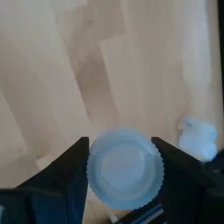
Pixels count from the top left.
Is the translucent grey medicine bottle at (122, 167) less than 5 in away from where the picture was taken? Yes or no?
Yes.
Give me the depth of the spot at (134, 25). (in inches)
About 11.9 in.
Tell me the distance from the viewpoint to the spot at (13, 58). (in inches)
About 9.3 in.
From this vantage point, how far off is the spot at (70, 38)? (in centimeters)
About 26.2 cm.
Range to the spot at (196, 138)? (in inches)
About 14.8 in.
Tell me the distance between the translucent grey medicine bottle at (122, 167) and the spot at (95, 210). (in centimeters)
About 31.4 cm.
